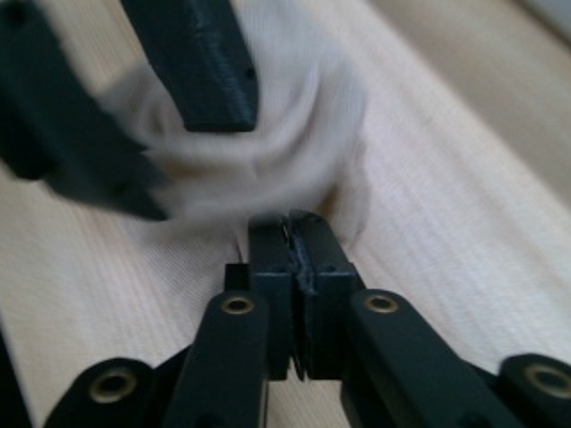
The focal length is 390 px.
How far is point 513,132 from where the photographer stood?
0.141 metres

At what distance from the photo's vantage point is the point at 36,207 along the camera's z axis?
0.131m

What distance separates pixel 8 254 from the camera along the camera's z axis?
12.5cm

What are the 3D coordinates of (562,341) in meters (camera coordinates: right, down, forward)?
(0.079, 0.037, 0.118)

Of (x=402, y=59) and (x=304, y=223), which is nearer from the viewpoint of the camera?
(x=304, y=223)

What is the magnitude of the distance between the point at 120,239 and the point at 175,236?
0.064 ft

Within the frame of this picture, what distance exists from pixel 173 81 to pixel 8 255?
0.304ft

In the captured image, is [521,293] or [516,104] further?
[516,104]

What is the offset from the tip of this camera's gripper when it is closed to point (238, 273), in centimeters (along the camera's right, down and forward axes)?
(-0.8, 0.6, -3.5)

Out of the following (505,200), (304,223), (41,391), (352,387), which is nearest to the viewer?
(352,387)

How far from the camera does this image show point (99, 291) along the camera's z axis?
0.121 metres

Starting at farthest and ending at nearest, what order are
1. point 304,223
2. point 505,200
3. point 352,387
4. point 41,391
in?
1. point 505,200
2. point 41,391
3. point 304,223
4. point 352,387

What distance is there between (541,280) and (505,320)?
17mm

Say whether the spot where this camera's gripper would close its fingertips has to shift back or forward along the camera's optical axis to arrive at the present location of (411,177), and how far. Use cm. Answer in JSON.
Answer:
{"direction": "forward", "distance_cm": 2.2}

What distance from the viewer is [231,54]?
74 millimetres

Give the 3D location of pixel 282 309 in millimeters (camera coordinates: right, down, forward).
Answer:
(-1, 16, 66)

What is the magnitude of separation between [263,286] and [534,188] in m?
0.111

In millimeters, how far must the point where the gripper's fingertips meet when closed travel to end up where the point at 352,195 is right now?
31

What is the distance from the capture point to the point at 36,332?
0.117 metres

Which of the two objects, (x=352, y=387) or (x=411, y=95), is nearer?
(x=352, y=387)

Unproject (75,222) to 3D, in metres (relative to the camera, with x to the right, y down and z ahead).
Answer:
(-0.073, 0.003, 0.129)

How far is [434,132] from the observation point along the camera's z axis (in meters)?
0.141

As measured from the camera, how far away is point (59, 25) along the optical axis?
0.160 m

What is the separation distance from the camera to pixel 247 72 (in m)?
0.079

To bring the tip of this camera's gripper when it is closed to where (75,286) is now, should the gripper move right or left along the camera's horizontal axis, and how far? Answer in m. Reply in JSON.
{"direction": "left", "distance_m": 0.068}

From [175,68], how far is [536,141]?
0.124m

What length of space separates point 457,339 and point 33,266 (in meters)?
0.137
